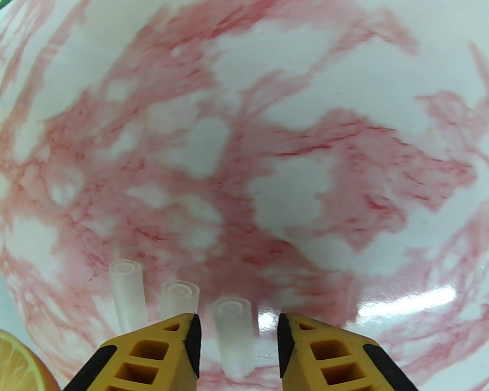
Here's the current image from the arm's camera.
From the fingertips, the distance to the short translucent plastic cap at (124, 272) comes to 0.047 m.
